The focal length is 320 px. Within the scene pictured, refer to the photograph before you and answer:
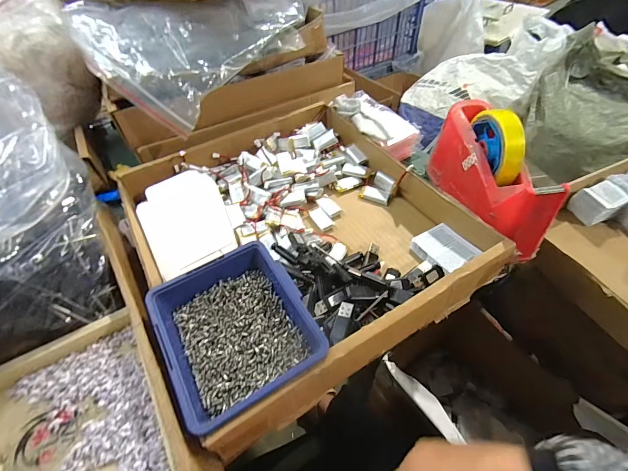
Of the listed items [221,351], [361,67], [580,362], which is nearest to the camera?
[221,351]

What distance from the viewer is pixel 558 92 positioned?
3.335ft

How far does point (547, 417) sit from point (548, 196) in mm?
638

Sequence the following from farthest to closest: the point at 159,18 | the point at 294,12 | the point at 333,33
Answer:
the point at 333,33
the point at 294,12
the point at 159,18

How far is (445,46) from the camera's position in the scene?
151.4 centimetres

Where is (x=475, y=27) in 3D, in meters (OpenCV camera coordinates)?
(0.683, -0.880, 1.366)

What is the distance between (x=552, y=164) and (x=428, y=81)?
49.9 centimetres

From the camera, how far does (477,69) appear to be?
1.086 meters

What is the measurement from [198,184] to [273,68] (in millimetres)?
237

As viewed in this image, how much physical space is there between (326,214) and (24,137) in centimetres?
31.5

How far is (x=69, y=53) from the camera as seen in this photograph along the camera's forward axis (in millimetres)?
442

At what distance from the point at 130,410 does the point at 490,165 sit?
450 millimetres

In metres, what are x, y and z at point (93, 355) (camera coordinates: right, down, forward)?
(-0.220, 0.120, 0.321)

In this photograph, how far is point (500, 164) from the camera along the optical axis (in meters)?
0.368

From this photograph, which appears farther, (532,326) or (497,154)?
(532,326)

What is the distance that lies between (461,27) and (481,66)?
0.494 metres

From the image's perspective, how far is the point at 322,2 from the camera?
3.885ft

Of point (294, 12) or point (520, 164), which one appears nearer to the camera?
point (520, 164)

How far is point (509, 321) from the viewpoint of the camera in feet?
2.518

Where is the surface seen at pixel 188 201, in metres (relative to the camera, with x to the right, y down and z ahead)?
(-0.171, -0.046, 0.440)

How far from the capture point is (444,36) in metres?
1.525

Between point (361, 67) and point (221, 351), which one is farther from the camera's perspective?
point (361, 67)

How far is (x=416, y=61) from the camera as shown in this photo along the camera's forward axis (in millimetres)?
1618
